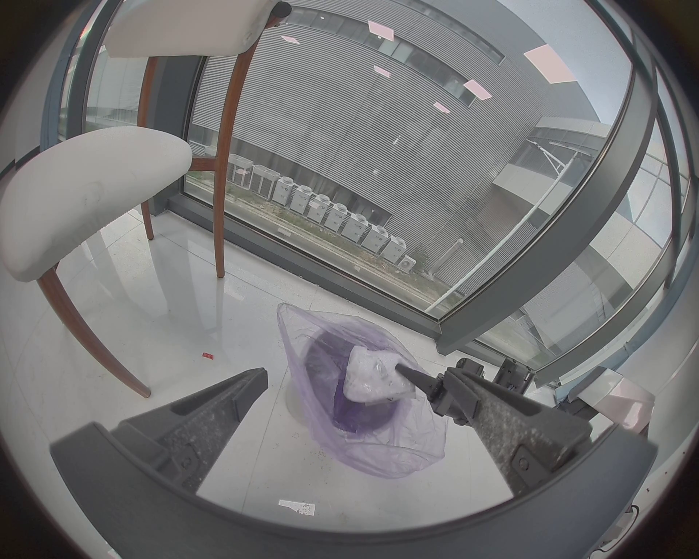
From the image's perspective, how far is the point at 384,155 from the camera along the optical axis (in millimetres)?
504

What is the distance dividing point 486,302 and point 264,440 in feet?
2.959

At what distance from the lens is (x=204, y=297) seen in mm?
488

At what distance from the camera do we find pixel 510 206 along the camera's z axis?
0.517 metres

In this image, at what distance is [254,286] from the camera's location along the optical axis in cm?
60.1

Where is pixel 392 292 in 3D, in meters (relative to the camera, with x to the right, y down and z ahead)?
(0.192, 0.059, 0.820)

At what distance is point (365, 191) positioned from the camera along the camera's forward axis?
580mm

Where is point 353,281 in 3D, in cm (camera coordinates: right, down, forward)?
(1.8, 1.0, 78.6)

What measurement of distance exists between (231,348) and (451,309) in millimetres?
903

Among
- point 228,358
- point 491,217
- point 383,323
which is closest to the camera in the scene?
point 228,358

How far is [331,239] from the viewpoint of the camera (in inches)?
27.71

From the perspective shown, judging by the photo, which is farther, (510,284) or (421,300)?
(421,300)

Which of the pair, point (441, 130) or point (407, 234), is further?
point (407, 234)

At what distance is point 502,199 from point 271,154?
79.5 centimetres

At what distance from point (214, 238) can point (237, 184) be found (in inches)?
11.76

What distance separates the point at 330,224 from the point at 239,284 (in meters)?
0.380

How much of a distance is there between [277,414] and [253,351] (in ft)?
0.592

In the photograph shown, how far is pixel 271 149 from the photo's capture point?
1.705 ft

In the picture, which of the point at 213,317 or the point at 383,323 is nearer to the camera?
the point at 213,317

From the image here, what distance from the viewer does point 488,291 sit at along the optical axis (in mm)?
699

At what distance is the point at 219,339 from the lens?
1.446ft

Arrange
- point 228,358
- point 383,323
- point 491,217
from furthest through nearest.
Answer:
point 383,323, point 491,217, point 228,358

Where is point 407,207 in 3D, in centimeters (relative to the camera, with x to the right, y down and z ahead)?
(19.5, -23.7, 59.0)
